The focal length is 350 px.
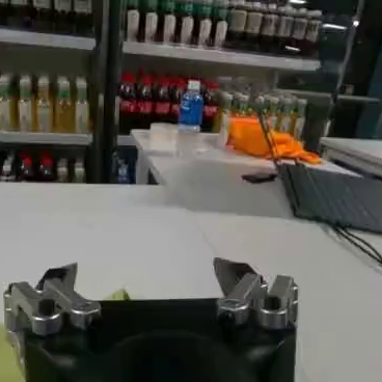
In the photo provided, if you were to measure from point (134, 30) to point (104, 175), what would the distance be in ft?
1.857

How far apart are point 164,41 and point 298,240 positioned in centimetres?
108.0

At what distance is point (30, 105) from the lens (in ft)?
4.087

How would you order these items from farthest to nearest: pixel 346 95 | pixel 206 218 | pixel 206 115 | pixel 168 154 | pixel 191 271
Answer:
pixel 346 95 → pixel 206 115 → pixel 168 154 → pixel 206 218 → pixel 191 271

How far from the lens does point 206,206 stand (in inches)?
26.12

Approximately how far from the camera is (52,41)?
3.953ft

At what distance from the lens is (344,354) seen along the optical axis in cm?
35.6

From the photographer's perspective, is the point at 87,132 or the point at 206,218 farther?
the point at 87,132

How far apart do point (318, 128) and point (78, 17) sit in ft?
3.709

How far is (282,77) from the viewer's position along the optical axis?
181.9 cm

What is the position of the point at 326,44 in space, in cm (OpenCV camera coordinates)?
(57.4, -63.3, 158.8)

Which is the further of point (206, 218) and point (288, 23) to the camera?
point (288, 23)

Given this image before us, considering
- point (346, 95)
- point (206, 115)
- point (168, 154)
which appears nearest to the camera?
point (168, 154)

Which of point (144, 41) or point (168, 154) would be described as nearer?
point (168, 154)

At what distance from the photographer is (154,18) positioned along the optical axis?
1.332 metres

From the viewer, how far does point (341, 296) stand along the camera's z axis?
451mm

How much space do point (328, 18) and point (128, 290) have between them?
158.8 centimetres

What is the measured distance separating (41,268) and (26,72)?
135.3 centimetres

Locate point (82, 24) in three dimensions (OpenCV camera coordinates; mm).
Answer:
(-416, -637, 1274)

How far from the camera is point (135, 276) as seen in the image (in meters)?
0.415

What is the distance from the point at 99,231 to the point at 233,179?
1.389 ft

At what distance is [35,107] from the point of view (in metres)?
1.260

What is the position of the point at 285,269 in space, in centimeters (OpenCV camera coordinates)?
(12.5, 10.7, 49.0)
